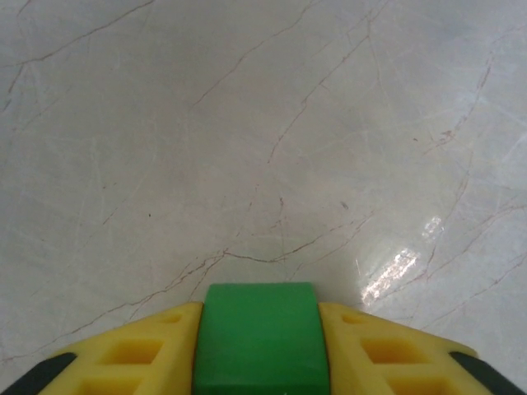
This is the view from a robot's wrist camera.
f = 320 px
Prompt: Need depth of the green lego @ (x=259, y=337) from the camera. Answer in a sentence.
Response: The green lego @ (x=259, y=337) sits about 8.2 centimetres away.

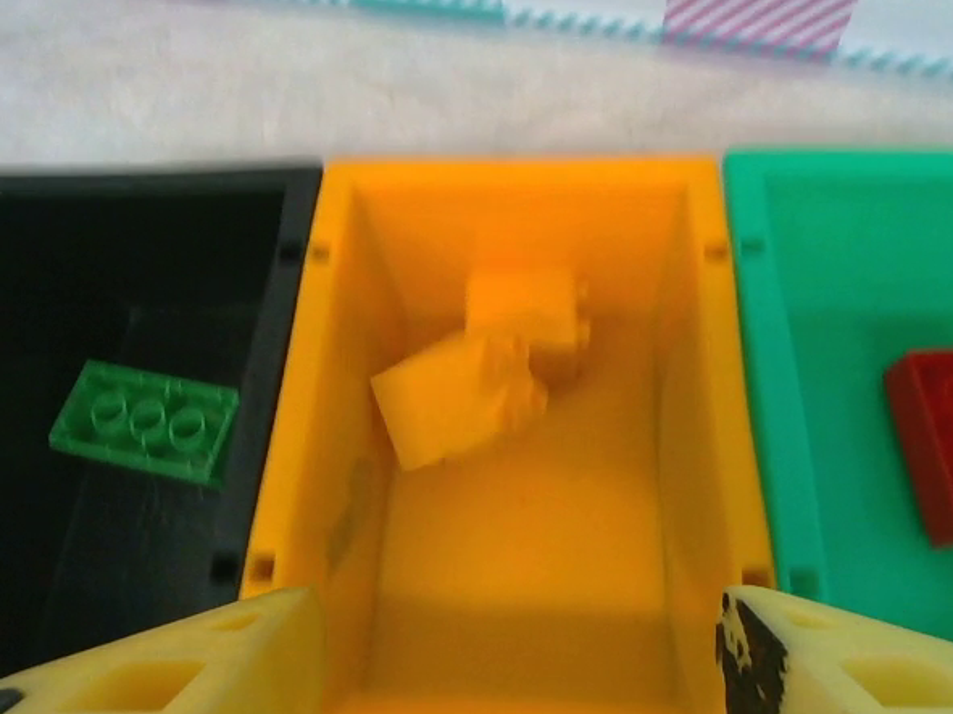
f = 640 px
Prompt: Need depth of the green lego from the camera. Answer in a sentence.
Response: The green lego sits about 22.9 centimetres away.

